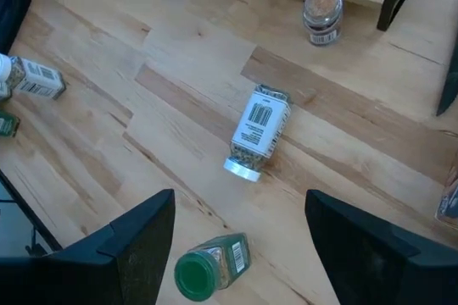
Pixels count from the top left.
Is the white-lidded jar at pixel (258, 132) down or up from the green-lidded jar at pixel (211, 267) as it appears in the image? Up.
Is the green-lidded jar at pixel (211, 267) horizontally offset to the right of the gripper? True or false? False.
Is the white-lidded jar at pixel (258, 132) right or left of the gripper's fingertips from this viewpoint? Right.
